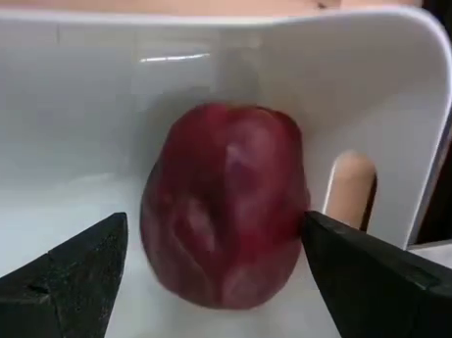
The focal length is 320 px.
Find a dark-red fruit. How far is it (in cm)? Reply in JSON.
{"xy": [223, 220], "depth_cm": 10.6}
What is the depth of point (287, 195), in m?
0.11
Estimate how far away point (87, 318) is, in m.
0.07
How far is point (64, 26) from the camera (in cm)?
12.0
